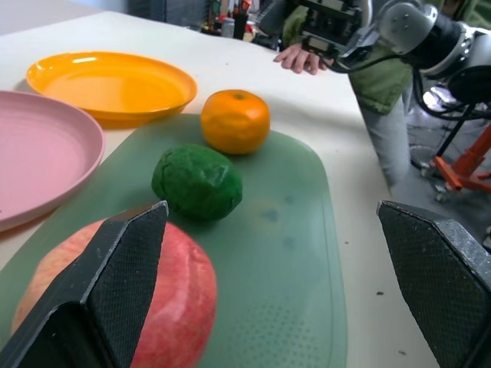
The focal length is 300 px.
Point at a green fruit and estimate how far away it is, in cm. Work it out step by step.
Location: (195, 178)
Edge pixels: (157, 164), (239, 202)
Size in the image = √((239 − 157)² + (202 − 164)²) = 90 px
True size ≈ 6.5 cm
Distance = focal length × true size ÷ size in the image = 300 × 6.5 ÷ 90 = 21.7 cm
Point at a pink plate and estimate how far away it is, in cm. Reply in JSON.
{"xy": [51, 142], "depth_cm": 27.2}
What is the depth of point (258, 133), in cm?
29.9
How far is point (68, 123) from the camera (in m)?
0.291
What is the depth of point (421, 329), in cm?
7.6
